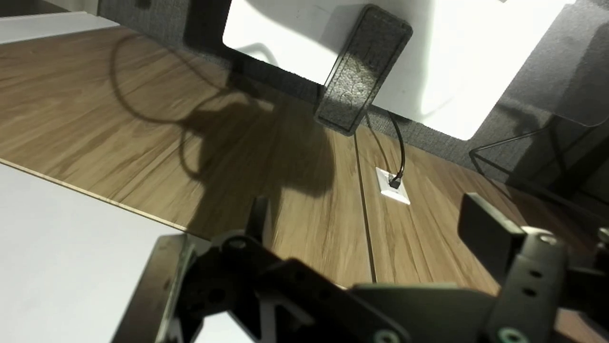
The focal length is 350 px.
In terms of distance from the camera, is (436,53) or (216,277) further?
(436,53)

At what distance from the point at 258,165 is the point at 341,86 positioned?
45.0 centimetres

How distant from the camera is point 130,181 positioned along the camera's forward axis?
59.5 cm

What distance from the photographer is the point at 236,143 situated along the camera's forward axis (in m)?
0.854

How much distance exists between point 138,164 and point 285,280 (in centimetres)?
63.1

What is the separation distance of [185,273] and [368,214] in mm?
736

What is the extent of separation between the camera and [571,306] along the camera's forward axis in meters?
0.116

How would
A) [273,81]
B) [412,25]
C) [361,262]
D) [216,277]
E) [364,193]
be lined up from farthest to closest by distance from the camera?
[273,81] > [364,193] > [361,262] > [412,25] > [216,277]

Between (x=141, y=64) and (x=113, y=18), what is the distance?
1.425 feet

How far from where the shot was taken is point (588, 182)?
4.427 ft

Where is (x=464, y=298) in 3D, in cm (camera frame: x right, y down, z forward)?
(4.2, 3.3, 9.2)

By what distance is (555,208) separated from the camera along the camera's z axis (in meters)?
1.370

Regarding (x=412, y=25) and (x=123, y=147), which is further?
(x=123, y=147)

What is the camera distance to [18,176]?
1.694ft

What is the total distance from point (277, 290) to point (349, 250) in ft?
1.951

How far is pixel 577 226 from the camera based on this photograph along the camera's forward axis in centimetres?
127.6

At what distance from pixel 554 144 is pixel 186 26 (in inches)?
57.42

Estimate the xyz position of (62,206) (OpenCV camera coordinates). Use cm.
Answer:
(-34.7, 5.1, 50.2)

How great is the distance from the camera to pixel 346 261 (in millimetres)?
630

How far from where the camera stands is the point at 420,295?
0.093 m

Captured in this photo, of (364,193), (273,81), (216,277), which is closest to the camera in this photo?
(216,277)

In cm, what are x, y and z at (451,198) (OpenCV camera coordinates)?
(45.8, 8.5, 108.4)

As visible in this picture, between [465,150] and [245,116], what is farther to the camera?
[465,150]
